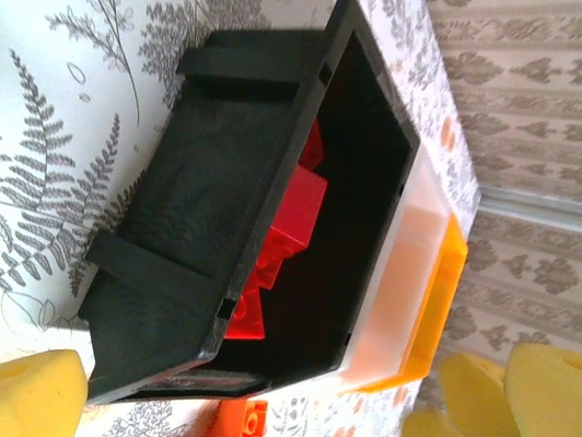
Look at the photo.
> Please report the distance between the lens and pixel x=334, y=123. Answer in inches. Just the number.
9.8
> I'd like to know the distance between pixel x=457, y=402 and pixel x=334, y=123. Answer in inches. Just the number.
6.3
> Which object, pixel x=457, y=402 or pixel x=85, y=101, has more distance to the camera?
pixel x=457, y=402
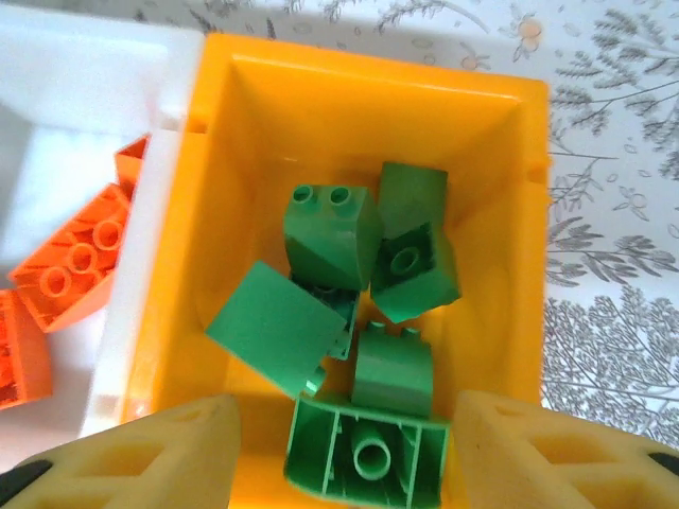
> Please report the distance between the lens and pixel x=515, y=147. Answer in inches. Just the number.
5.5
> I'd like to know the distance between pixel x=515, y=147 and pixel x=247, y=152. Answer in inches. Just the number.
3.9
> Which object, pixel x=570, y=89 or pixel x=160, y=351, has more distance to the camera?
pixel x=570, y=89
